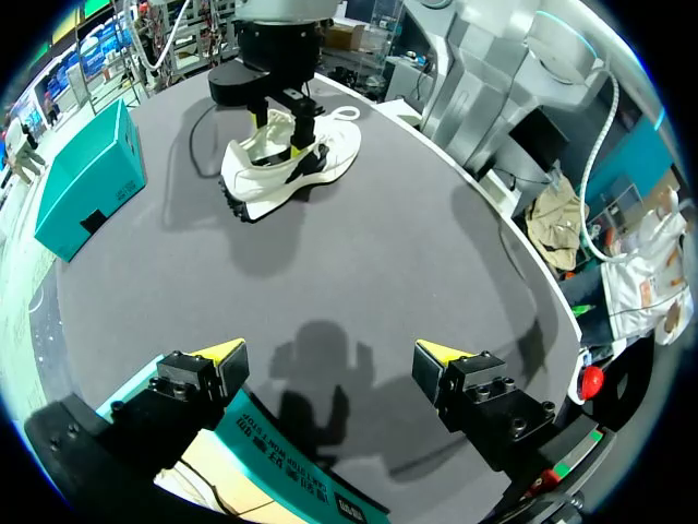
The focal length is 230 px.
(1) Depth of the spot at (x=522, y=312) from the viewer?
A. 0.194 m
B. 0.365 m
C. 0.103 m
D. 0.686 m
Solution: B
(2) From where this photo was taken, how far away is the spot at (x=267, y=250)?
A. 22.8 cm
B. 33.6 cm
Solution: B
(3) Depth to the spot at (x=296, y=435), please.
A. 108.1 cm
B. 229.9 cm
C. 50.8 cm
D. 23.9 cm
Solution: D
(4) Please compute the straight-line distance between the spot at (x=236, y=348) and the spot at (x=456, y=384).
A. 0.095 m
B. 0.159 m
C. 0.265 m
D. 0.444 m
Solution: A
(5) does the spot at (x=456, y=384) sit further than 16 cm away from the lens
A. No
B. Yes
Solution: A
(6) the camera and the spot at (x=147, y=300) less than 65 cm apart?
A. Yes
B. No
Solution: A
